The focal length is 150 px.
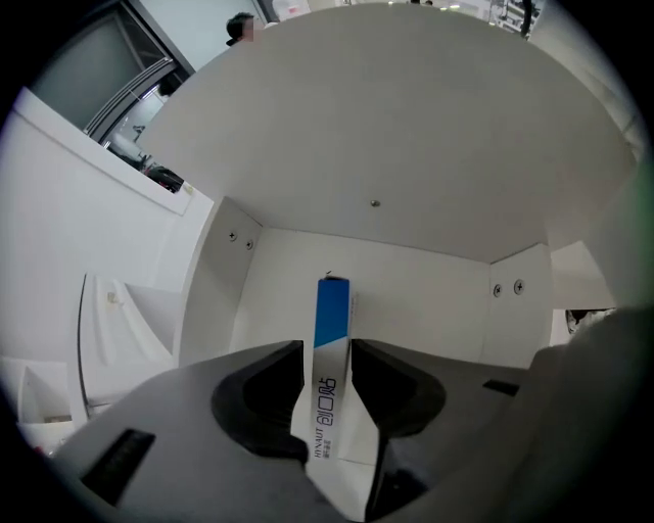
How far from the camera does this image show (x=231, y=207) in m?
0.163

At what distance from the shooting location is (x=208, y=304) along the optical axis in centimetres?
14.8

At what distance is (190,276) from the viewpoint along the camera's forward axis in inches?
5.06

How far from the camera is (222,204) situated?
0.151m

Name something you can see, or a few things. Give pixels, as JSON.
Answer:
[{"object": "small blue-and-white box", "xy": [331, 317]}]

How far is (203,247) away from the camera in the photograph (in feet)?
0.452

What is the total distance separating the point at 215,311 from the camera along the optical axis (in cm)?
15.6
